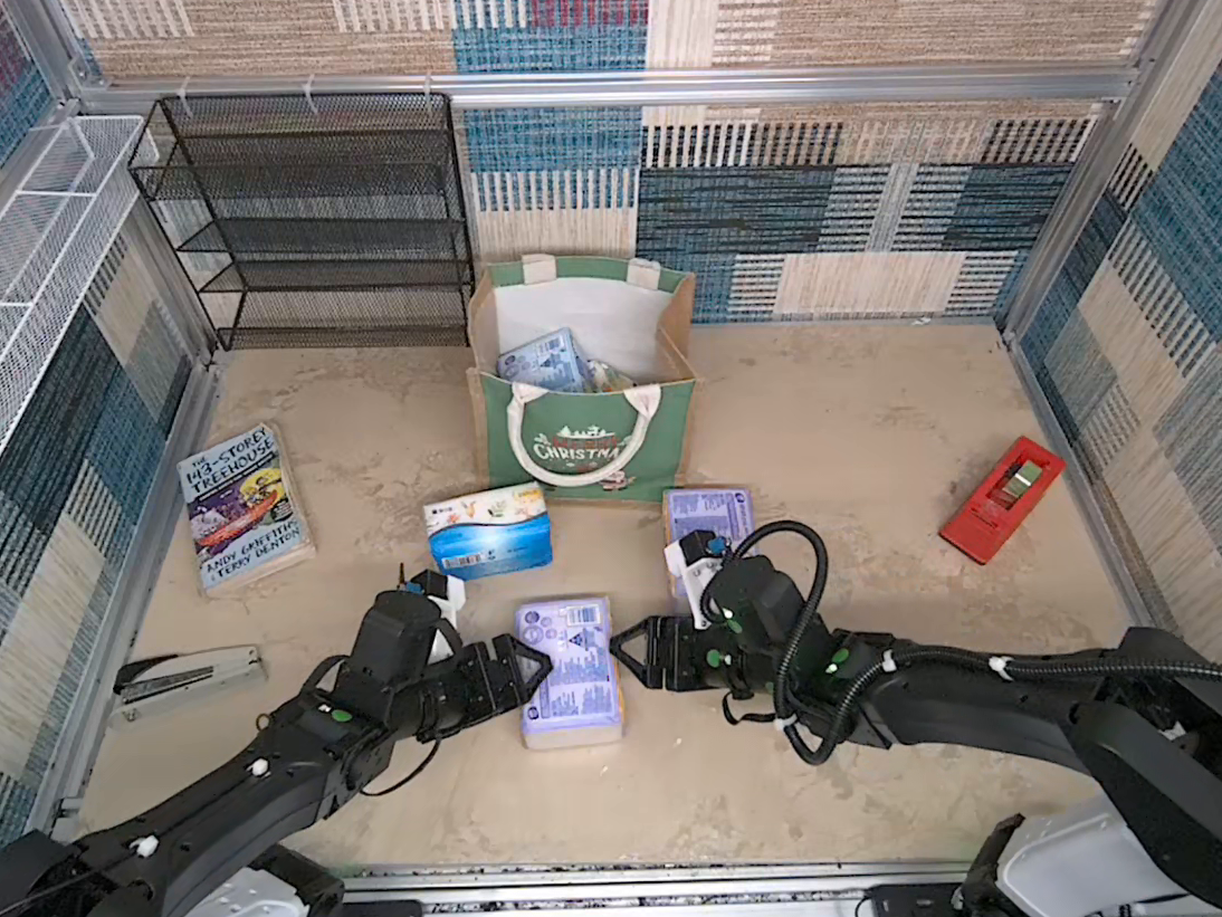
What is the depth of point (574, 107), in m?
1.007
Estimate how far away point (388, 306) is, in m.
1.236
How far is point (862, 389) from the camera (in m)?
1.161
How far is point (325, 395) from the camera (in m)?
1.177
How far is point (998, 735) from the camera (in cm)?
54.7
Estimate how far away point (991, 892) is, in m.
0.656
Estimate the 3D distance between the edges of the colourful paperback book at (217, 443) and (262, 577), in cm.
19.5
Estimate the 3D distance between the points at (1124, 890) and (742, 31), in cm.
84.2
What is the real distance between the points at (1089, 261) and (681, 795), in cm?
84.2
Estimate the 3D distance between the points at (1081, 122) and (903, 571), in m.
0.585
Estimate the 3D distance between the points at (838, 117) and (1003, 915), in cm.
82.8
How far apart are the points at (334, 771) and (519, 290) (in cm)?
56.8
